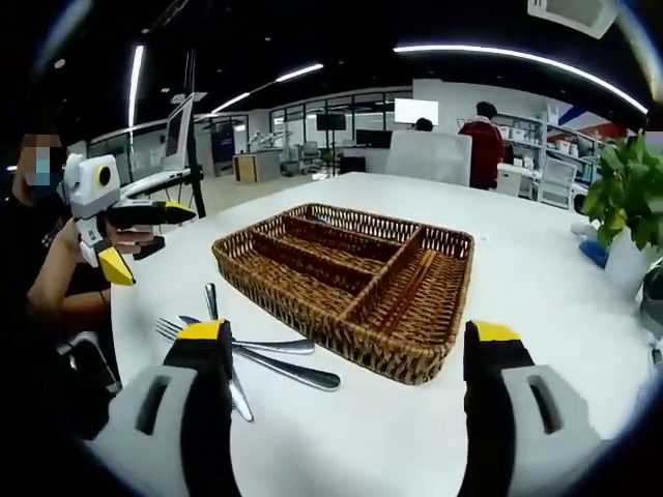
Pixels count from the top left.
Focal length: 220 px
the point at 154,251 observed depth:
0.38 metres
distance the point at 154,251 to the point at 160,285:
0.17 metres
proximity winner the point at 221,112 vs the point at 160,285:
the point at 160,285
